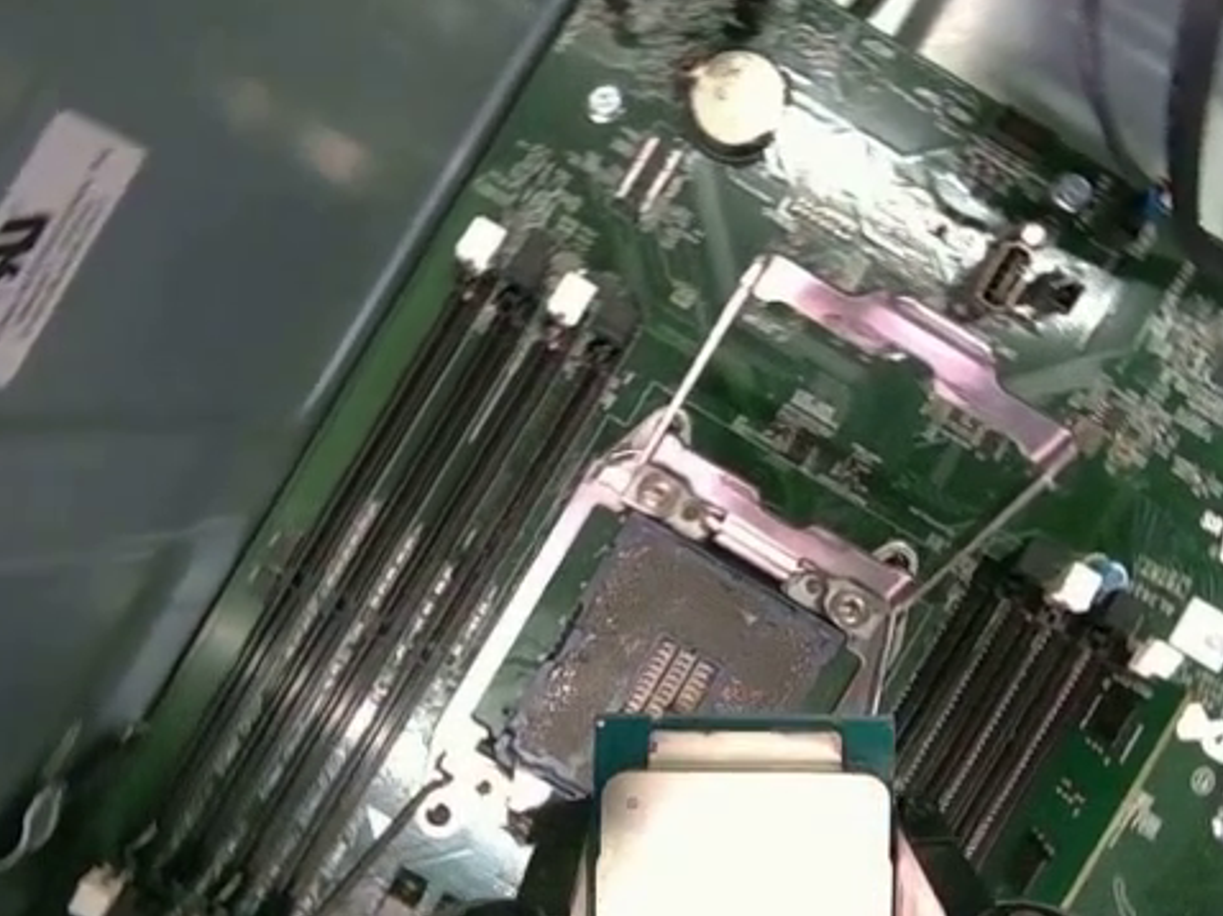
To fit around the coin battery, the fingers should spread 0.8 inches.
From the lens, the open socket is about 8.3 inches away.
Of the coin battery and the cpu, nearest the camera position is the cpu.
